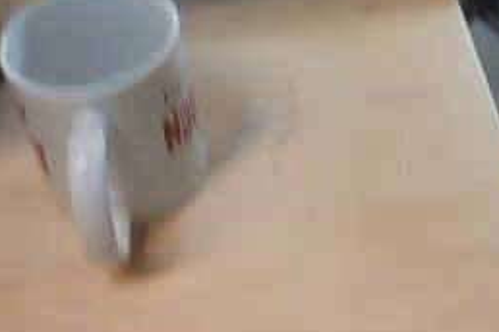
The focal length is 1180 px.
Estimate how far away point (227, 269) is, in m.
0.536
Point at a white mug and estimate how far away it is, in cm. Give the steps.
Pixel: (89, 55)
Opposite edges: (36, 147), (190, 84)
Span in pixels = √((190 − 36)² + (147 − 84)²) = 166 px
Physical span ≈ 7.4 cm
Depth = focal length × physical span / span in pixels = 1180 × 7.4 / 166 = 52.6 cm
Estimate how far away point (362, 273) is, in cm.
52.7
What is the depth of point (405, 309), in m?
0.511
